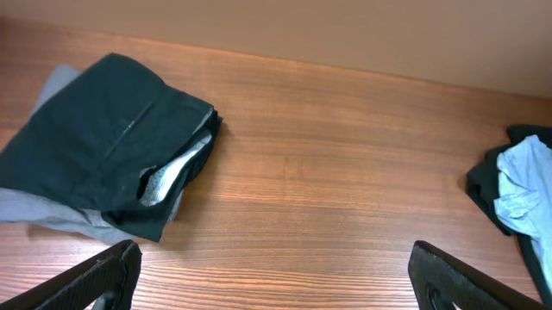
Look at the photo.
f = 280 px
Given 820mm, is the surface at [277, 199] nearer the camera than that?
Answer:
Yes
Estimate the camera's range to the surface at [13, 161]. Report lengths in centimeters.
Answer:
Roughly 38.6cm
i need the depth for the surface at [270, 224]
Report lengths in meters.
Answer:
Roughly 0.512m
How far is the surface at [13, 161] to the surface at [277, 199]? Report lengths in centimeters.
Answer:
Roughly 40.4cm
